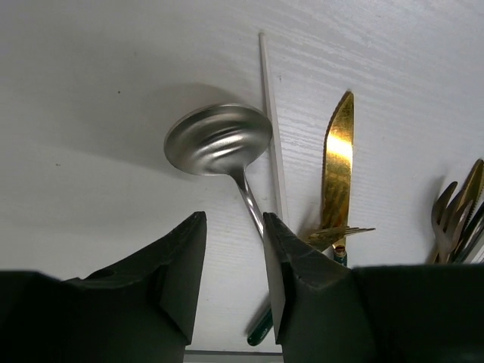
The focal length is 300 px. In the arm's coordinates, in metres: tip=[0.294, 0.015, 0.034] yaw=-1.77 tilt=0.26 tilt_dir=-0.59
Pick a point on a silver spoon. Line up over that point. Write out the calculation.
Silver spoon: at (217, 139)
Going straight down, the gripper lands at: (229, 190)
Gap right in the image ≈ -0.005 m
Gap up in the image ≈ 0.040 m
Image right, in the arm's axes = (cos(yaw), sin(yaw)) = (cos(-1.77), sin(-1.77)) = (-0.198, -0.980)
Image up, in the arm's axes = (-sin(yaw), cos(yaw)) = (0.980, -0.198)
Move = gap right × image right + gap up × image up = -0.005 × (-0.198, -0.980) + 0.040 × (0.980, -0.198) = (0.040, -0.003) m
New position = tip + move = (0.294, 0.015) + (0.040, -0.003) = (0.334, 0.012) m
Distance to move = √(0.040² + (-0.003)²) = 0.040 m
Lined up already (within 0.02 m)? 0.040 ≥ 0.02, so no
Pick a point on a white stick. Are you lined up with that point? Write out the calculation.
White stick: at (274, 151)
Going straight down, the gripper lands at: (229, 190)
Gap right in the image ≈ 0.024 m
Gap up in the image ≈ 0.024 m
Image right, in the arm's axes = (cos(yaw), sin(yaw)) = (cos(-1.77), sin(-1.77)) = (-0.198, -0.980)
Image up, in the arm's axes = (-sin(yaw), cos(yaw)) = (0.980, -0.198)
Move = gap right × image right + gap up × image up = 0.024 × (-0.198, -0.980) + 0.024 × (0.980, -0.198) = (0.019, -0.028) m
New position = tip + move = (0.294, 0.015) + (0.019, -0.028) = (0.313, -0.013) m
Distance to move = √(0.019² + (-0.028)²) = 0.034 m
Lined up (within 0.02 m)? 0.034 ≥ 0.02, so no
